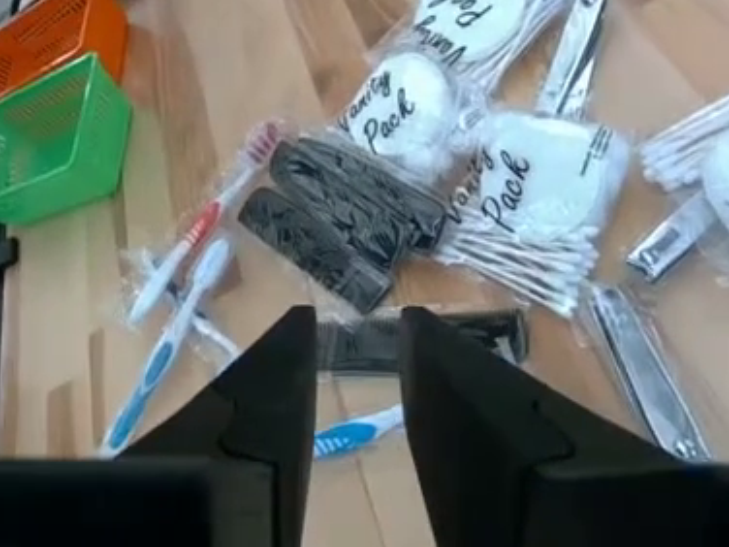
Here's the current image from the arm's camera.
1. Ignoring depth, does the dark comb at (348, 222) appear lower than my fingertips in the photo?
No.
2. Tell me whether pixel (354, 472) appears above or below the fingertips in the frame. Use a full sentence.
Pixel (354, 472) appears below the fingertips in the frame.
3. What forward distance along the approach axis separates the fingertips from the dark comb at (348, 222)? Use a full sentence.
Looking down the gripper's axis, the fingertips are behind the dark comb at (348, 222) by 0.244 m.
